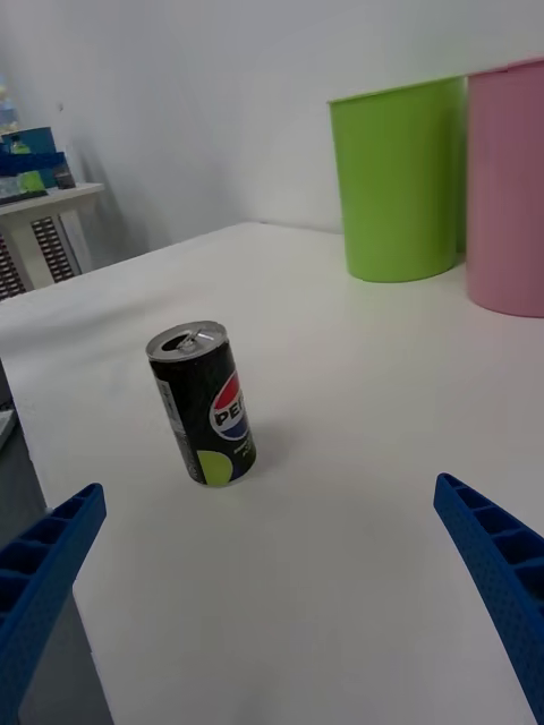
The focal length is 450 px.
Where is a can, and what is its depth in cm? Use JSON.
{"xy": [204, 403], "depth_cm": 27.4}
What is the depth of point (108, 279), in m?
0.849
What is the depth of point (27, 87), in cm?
227.9
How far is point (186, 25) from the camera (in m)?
0.955
